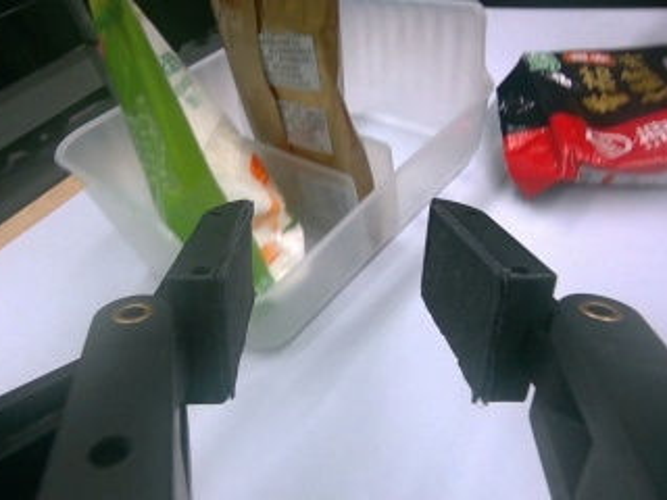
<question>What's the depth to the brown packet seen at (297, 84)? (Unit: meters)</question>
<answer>About 0.207 m.</answer>
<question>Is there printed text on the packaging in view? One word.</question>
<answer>Yes</answer>
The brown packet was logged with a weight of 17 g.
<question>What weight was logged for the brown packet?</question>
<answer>The brown packet's logged weight is 17 g.</answer>
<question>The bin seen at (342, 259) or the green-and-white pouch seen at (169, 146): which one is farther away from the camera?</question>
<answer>The bin.</answer>
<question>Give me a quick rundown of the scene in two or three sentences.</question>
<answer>Two dark gripper fingers reach in over a white surface. Ahead of them is a translucent plastic bin holding a green and white packet and a brown packet. A red and black packet lies on the surface to the right of the bin.</answer>
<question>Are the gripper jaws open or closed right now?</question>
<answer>The gripper jaws are open.</answer>
